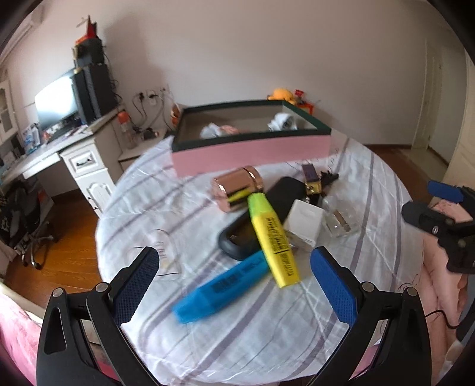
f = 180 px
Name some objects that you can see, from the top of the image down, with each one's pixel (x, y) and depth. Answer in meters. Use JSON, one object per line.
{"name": "orange plush toy", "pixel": [280, 93], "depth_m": 1.113}
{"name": "black computer tower", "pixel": [103, 100], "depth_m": 0.833}
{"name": "clear glass bottle", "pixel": [129, 135], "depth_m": 1.010}
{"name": "pink box", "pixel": [191, 155], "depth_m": 0.271}
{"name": "white desk", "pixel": [91, 156], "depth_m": 0.778}
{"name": "rose gold cylinder", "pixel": [231, 190], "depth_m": 0.205}
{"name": "white cube", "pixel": [302, 225], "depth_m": 0.178}
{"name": "yellow highlighter", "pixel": [270, 232], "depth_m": 0.167}
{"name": "blue highlighter", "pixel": [208, 299], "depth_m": 0.132}

